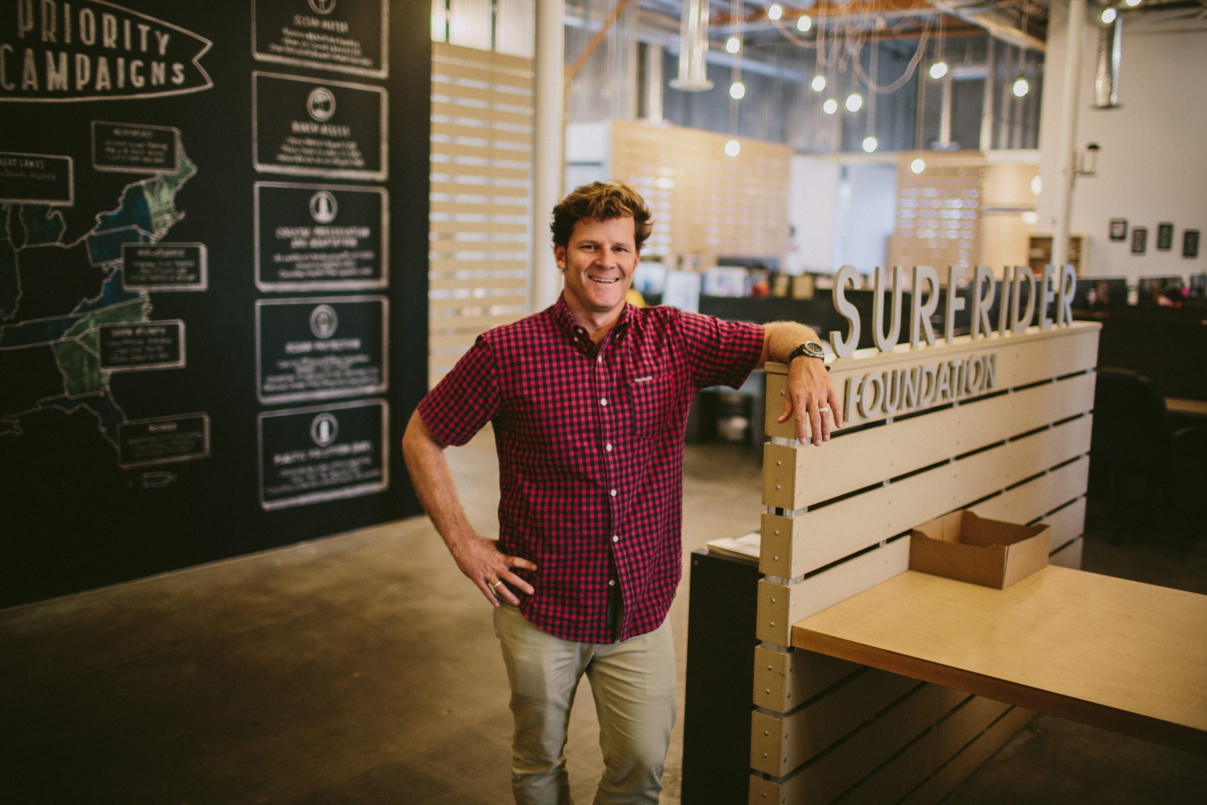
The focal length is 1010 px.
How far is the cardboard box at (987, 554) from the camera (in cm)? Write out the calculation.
Edges: (911, 535), (1048, 561)
Real span ≈ 35.5 cm
Span in the image = √((1048 − 911)² + (561 − 535)²) = 139 px
Depth = focal length × real span ÷ span in the image = 1010 × 35.5 ÷ 139 = 257.9 cm
